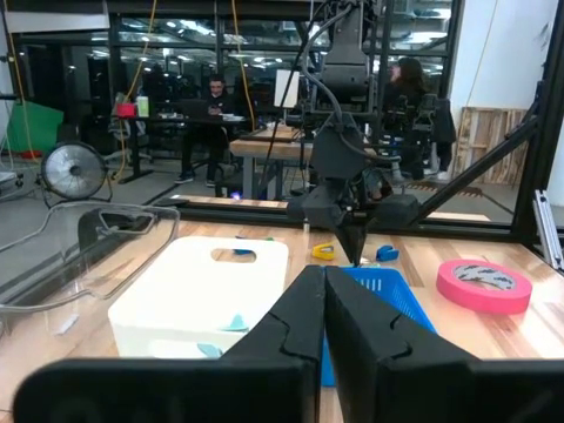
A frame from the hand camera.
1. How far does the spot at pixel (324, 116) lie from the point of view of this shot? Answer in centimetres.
48.5 centimetres
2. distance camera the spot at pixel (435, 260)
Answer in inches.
25.6 inches
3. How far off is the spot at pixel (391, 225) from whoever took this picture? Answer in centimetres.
50.1 centimetres
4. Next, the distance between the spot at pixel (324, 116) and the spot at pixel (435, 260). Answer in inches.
13.3 inches
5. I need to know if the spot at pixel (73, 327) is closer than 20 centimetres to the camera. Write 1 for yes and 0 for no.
0
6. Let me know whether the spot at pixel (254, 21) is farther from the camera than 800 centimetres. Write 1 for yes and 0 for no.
0
